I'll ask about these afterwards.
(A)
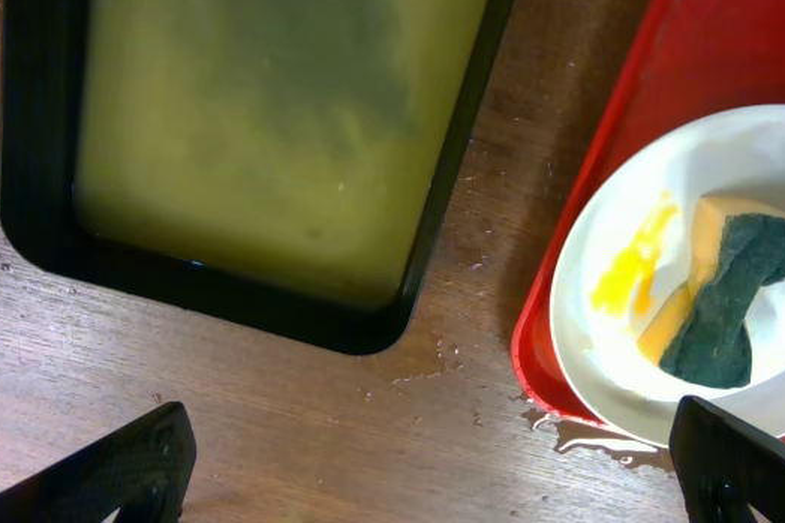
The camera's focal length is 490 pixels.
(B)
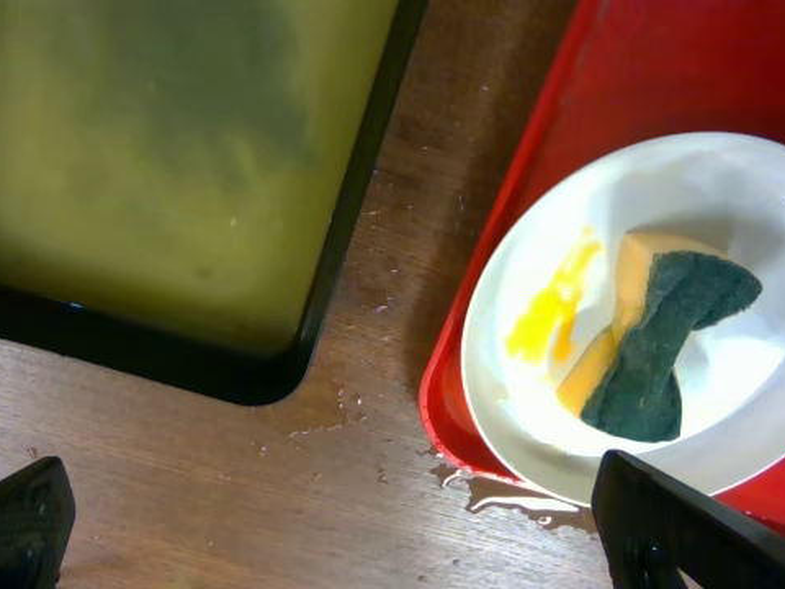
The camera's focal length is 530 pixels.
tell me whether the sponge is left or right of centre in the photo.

right

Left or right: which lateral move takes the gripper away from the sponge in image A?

left

